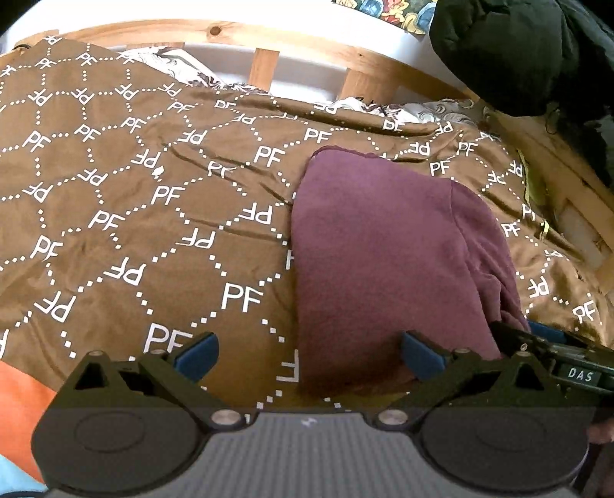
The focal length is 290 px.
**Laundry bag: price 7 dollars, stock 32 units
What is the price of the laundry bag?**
7 dollars

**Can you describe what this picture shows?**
A folded maroon garment lies on a brown bedspread with white lettering, with a wooden rail behind it and dark gripper parts in the foreground.

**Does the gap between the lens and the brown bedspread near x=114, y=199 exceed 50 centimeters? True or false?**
false

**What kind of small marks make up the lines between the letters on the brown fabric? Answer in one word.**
Dots

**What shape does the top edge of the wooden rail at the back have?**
It is a long, gently curved arch.

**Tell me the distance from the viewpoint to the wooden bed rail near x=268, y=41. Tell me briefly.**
The wooden bed rail near x=268, y=41 is at a depth of 40.1 centimeters.

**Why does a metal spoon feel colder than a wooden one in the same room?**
Metal conducts heat away from your hand faster than wood does.

